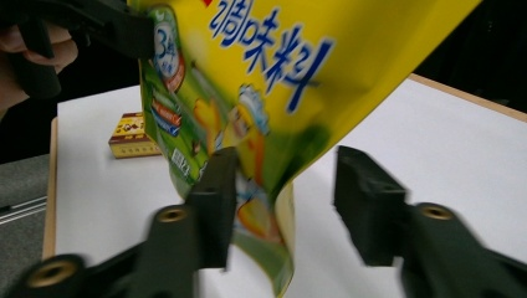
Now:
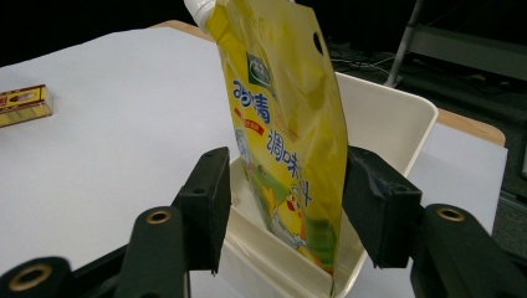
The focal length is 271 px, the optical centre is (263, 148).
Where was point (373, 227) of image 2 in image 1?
on the gripper
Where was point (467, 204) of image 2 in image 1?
out of view
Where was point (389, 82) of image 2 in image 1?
out of view
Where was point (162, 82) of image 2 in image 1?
[366, 129]
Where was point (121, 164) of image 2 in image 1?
[346, 277]
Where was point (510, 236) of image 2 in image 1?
out of view
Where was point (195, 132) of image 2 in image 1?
hidden
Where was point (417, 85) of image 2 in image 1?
out of view
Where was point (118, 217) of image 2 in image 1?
out of view
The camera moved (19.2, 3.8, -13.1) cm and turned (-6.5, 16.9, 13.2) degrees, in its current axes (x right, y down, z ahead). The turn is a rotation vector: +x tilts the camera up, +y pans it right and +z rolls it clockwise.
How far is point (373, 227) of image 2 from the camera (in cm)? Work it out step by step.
Same point in image 1: it moves with the camera, so can't triangulate
Estimated depth ~ 7.7 cm
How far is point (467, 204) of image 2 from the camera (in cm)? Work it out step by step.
Same point in image 1: out of view, so can't triangulate
Estimated depth ~ 29.6 cm
